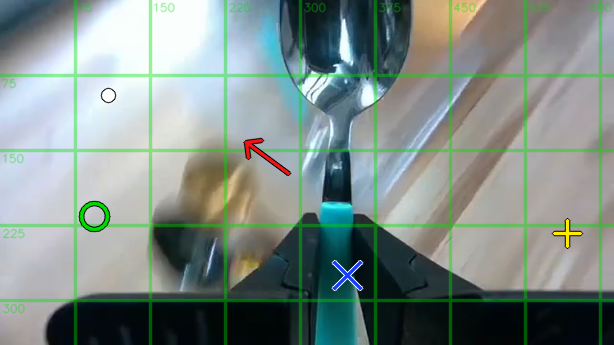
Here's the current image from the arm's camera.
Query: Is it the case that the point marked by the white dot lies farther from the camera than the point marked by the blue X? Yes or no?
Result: Yes
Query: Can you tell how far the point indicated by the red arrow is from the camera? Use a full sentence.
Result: The point indicated by the red arrow lies at roughly 0.276 metres from the camera.
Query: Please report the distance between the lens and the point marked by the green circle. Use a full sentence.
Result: The point marked by the green circle sits 0.246 metres from the camera.
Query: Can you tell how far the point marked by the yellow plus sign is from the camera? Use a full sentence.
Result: Looking through the camera, the point marked by the yellow plus sign is about 0.262 metres away.
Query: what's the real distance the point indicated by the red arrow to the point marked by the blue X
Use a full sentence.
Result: From the point indicated by the red arrow to the point marked by the blue X it is 0.204 metres.
